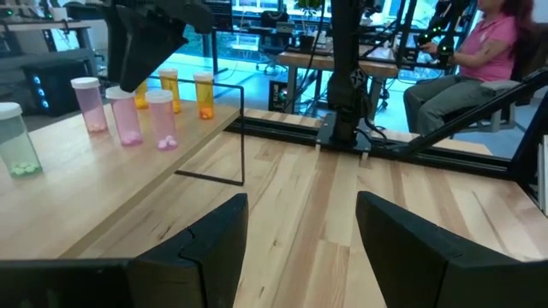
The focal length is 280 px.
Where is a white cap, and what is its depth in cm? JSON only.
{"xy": [84, 82], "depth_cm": 30.6}
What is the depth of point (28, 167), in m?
0.246
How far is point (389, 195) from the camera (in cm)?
50.5
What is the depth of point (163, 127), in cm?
29.7
